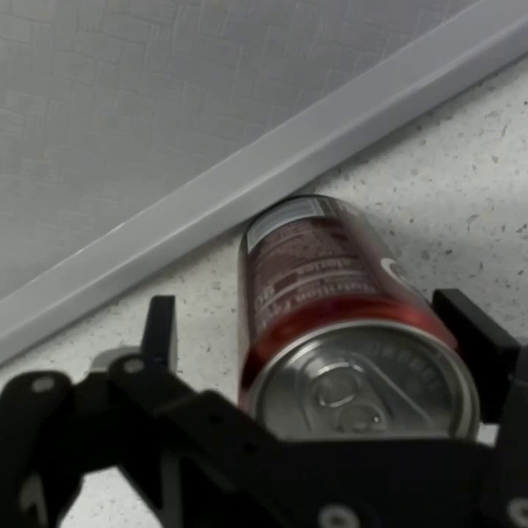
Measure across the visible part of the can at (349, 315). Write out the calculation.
Physical size ≈ 5.1 cm
Opposite edges: (240, 317), (436, 315)
Size in pixels = √((436 - 240)² + (317 - 315)²) = 196 px
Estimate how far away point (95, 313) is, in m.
0.23
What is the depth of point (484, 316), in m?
0.14
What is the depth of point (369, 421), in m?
0.13
